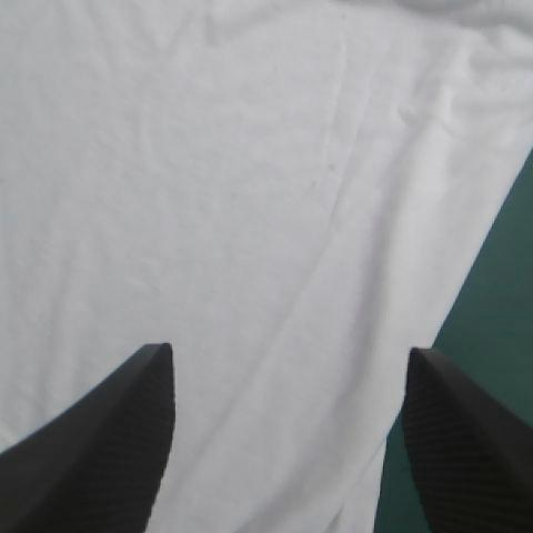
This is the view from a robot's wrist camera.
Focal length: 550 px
Prompt: fingertips to the T-shirt at (x=260, y=185), forward component along the gripper's pointing direction only?
Options: 4.7 in | 8.4 in
Response: 8.4 in

Prompt: Estimate how far the T-shirt at (x=260, y=185) sits to the left or right of the gripper tips. Use inches.
Response: Left 0.6 in

